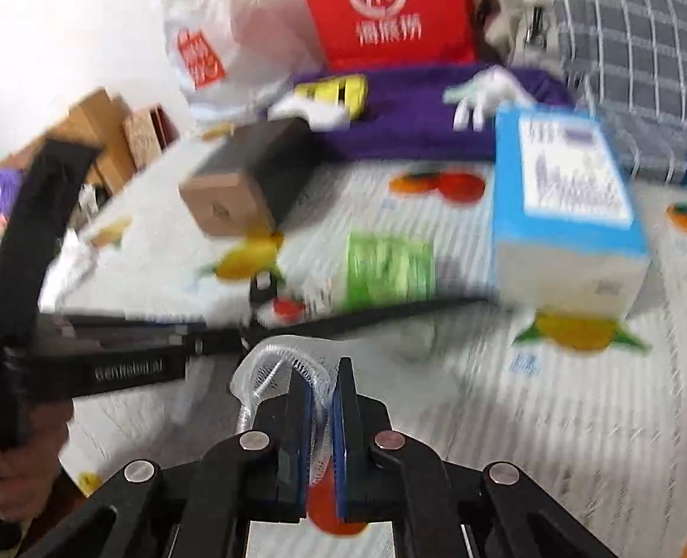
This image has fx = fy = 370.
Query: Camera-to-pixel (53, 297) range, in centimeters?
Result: That's 33.1 centimeters.
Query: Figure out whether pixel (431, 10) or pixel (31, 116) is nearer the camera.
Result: Pixel (431, 10) is in front.
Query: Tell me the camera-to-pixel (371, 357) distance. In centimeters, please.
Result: That's 19.8 centimeters.
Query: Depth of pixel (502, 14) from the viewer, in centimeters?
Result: I'd estimate 37.1 centimeters.
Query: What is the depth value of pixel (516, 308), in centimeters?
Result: Estimated at 20.0 centimeters.
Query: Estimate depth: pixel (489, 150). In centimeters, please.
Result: About 29.2 centimeters.
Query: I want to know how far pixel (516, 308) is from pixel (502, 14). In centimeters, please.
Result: The distance is about 42.9 centimeters.
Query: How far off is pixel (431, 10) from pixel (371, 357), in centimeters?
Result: About 45.2 centimeters, straight-line.
